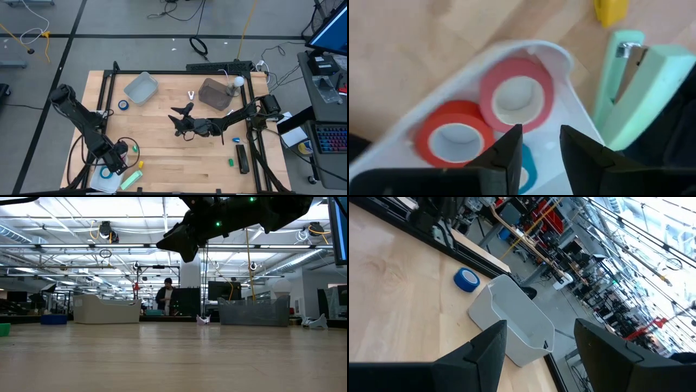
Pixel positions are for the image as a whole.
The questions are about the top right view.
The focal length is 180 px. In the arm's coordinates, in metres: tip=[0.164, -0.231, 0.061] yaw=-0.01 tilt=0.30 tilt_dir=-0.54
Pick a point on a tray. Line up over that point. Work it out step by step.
Tray: at (576, 117)
Spot straight below the gripper: (518, 90)
Offset right in the picture: about 0.059 m
Offset up in the picture: about -0.034 m
Picture right, in the arm's axes = (cos(yaw), sin(yaw)) = (cos(-0.01), sin(-0.01)) = (1.000, -0.010)
Picture up, in the arm's axes = (-sin(yaw), cos(yaw)) = (0.010, 1.000)
Move = offset right * picture right + offset up * picture up = 0.059 * (1.000, -0.010) + (-0.034) * (0.010, 1.000) = (0.059, -0.035) m
Target = tip + move = (0.164, -0.231) + (0.059, -0.035) = (0.223, -0.266) m
Length of the move = sqrt(0.059^2 + (-0.035)^2) = 0.069 m
Already lined up (within 0.02 m)? 0.069 >= 0.02, so no
